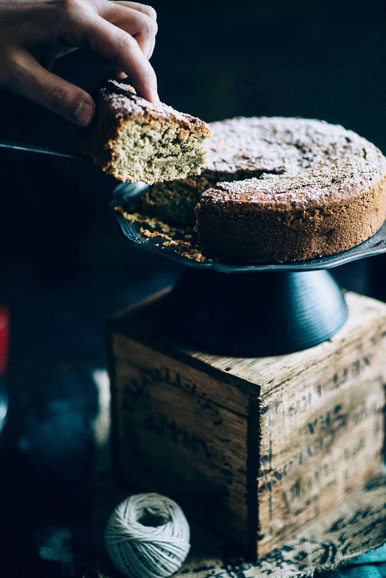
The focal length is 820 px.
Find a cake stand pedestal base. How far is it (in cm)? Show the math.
Location: (259, 310)
Edges: (172, 307), (345, 310)
Size in the image = √((345 − 172)² + (310 − 307)²) = 173 px
Physical size ≈ 14.5 cm
Depth = focal length × physical size ÷ size in the image = 820 × 14.5 ÷ 173 = 68.7 cm
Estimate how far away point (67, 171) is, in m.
0.83
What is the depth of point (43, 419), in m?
0.79
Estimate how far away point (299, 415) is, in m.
0.69
